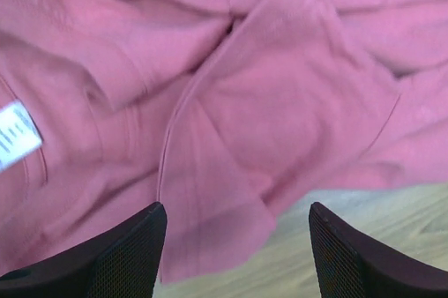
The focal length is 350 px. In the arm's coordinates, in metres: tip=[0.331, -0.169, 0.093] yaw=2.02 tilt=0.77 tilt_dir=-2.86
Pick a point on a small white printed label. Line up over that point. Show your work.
Small white printed label: at (2, 137)
Going straight down, the gripper lands at: (225, 190)
Offset right in the picture ~ -0.127 m
Offset up in the picture ~ 0.030 m
Picture right, in the arm's axes = (cos(yaw), sin(yaw)) = (cos(2.02), sin(2.02)) = (-0.434, 0.901)
Picture up, in the arm's axes = (-sin(yaw), cos(yaw)) = (-0.901, -0.434)
Move = offset right * picture right + offset up * picture up = -0.127 * (-0.434, 0.901) + 0.030 * (-0.901, -0.434) = (0.028, -0.127) m
Goal = tip + move = (0.331, -0.169) + (0.028, -0.127) = (0.359, -0.296) m
Distance to move = sqrt(0.028**2 + (-0.127)**2) = 0.130 m
Lined up to begin with (within 0.02 m)? 0.130 >= 0.02, so no
